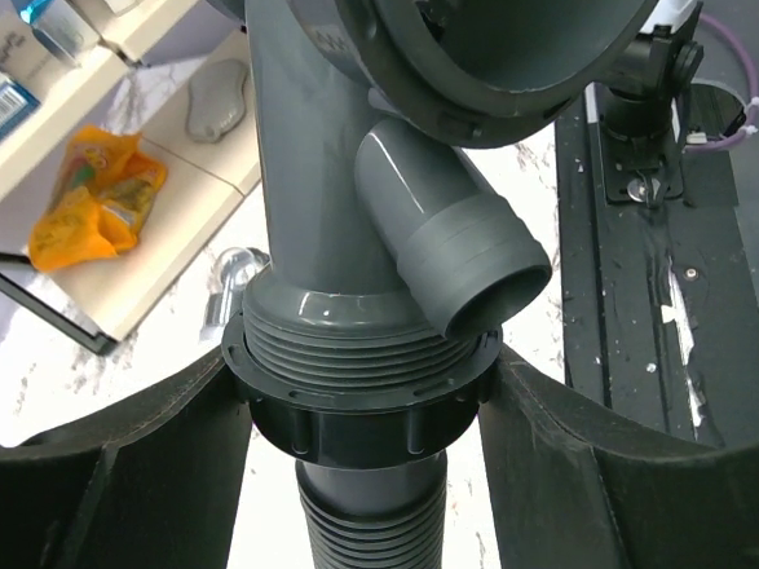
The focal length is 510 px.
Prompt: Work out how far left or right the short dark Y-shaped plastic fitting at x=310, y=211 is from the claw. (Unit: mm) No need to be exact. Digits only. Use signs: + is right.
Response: -9

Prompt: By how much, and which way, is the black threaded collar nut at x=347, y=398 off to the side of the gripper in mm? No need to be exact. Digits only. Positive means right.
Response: -2

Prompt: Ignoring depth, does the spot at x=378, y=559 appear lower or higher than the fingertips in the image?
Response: lower

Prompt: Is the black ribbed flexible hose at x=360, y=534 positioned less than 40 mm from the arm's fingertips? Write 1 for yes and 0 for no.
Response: 0

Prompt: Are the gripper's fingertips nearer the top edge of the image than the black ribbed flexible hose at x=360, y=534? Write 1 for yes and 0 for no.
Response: 1

